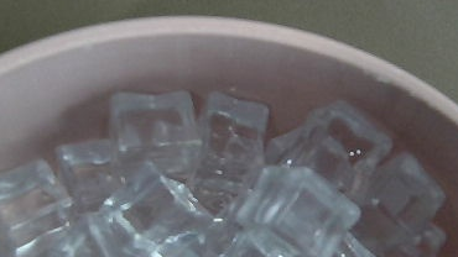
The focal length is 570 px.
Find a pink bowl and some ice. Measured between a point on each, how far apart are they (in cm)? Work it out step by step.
Pink bowl: at (36, 98), depth ≈ 14.5 cm
Ice: at (151, 127), depth ≈ 17.1 cm
Difference in the image plane ≈ 2.4 cm
Depth difference = 17.1 - 14.5 = 2.6 cm
Total distance = √(difference in the image plane² + depth difference²) = √(2.4² + 2.6²) = 3.5 cm
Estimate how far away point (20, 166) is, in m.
0.17
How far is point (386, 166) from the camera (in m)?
0.17
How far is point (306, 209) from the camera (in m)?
0.15
